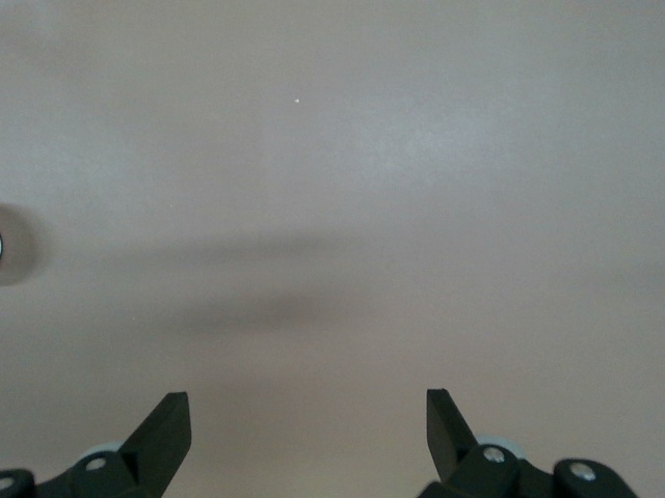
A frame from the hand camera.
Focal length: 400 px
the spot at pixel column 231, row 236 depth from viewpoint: 57.0 cm
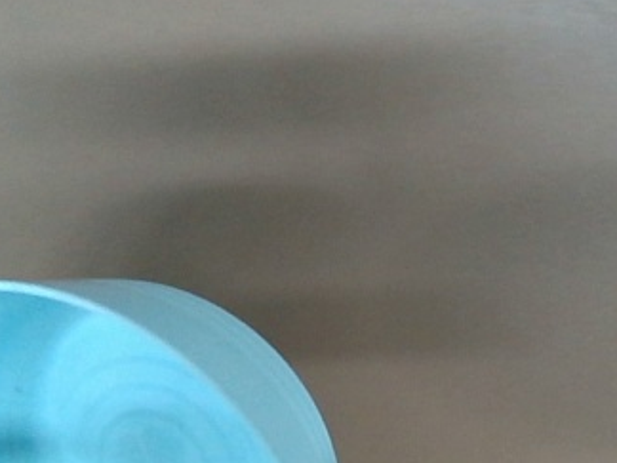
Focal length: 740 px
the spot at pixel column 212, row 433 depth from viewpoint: 19.3 cm
